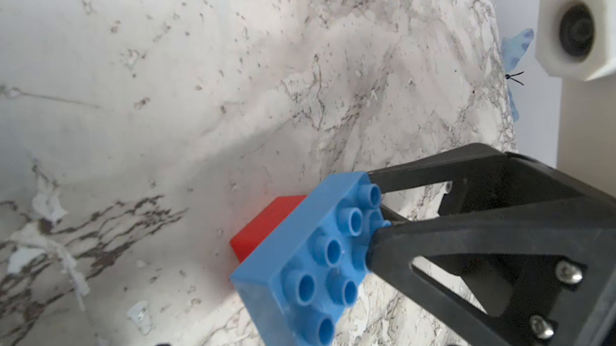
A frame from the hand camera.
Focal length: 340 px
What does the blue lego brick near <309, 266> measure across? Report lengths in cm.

Approximately 3.5 cm

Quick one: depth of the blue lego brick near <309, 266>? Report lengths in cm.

Approximately 10.6 cm

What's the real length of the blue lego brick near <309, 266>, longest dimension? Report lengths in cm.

Approximately 6.1 cm

